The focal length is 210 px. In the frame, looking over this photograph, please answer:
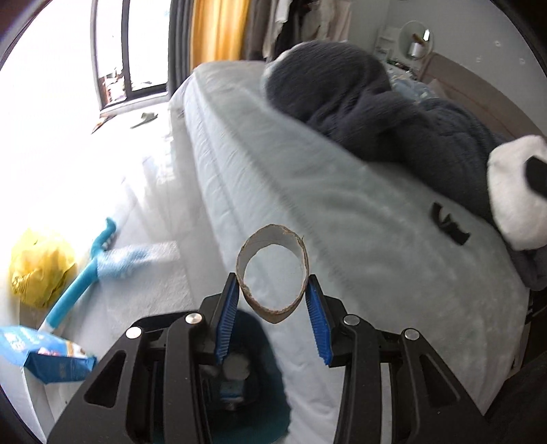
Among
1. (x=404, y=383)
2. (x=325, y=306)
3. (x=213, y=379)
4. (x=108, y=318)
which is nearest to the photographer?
(x=404, y=383)

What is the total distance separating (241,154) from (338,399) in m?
0.305

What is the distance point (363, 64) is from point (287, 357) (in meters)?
0.415

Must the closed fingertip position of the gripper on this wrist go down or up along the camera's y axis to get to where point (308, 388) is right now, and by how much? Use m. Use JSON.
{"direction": "down", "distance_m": 0.125}

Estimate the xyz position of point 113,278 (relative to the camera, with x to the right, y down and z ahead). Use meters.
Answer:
(-0.495, 0.163, 0.505)

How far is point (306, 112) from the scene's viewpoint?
0.295 metres

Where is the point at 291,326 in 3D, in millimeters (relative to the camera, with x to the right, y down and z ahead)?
(19, 96, 186)

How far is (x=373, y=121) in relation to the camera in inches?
9.10

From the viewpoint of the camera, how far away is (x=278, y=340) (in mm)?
209

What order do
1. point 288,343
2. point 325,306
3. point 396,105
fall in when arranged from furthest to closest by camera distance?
point 396,105 → point 288,343 → point 325,306

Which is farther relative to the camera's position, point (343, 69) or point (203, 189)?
point (203, 189)

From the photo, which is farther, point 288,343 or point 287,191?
point 287,191

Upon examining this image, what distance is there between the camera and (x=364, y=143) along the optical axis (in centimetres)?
26.0

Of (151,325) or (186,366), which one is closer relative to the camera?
(186,366)

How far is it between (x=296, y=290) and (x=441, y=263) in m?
0.158

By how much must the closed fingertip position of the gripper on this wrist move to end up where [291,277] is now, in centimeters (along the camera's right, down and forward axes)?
(1.8, 1.3, 6.2)

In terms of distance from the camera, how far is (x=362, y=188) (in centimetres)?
23.3

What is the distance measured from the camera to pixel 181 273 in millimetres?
591

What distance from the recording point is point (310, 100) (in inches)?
10.89

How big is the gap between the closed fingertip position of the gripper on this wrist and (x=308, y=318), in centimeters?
6.8

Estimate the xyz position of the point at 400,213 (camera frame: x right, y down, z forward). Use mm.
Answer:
(148, -15, 210)

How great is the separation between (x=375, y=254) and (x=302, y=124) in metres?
0.236

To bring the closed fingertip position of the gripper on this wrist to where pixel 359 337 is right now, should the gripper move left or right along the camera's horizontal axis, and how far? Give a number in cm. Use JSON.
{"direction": "right", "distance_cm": 3.2}

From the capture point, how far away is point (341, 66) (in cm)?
23.1

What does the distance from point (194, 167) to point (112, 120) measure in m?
1.253

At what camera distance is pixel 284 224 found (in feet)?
0.664

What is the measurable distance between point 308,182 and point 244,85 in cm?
38.9
